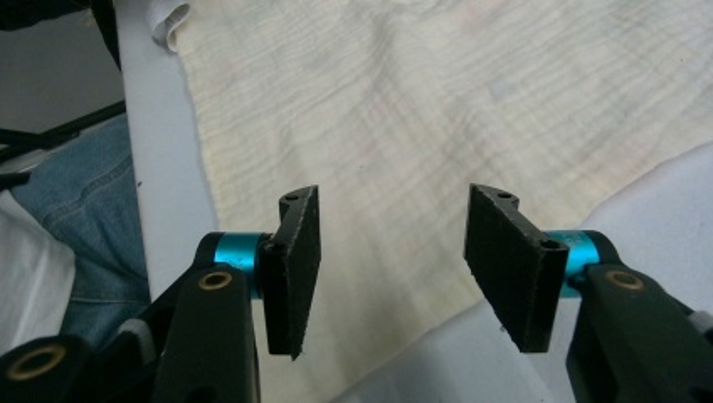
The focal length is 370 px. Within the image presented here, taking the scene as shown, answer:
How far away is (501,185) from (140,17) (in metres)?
0.323

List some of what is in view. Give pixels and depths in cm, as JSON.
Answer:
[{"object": "cloth", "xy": [438, 109], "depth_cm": 17.7}]

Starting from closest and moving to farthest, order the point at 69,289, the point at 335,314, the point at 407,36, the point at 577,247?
the point at 577,247
the point at 335,314
the point at 407,36
the point at 69,289

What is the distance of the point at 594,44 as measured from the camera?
0.181 metres

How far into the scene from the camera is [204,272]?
70 mm

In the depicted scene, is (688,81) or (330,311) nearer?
(330,311)

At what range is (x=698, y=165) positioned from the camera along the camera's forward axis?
0.445ft

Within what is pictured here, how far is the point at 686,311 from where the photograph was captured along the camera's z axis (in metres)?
0.060

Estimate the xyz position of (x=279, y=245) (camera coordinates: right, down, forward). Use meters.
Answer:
(-0.015, 0.009, 0.074)

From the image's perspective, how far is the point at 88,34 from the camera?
1.712m

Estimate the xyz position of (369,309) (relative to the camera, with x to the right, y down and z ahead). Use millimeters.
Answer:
(5, 39, 130)

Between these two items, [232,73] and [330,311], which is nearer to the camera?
[330,311]

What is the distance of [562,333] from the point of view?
0.370 ft

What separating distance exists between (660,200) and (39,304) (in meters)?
0.336

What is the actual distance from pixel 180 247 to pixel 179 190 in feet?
0.113

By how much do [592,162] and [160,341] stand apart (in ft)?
0.516

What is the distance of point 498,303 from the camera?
0.083m

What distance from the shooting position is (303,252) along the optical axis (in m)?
0.085
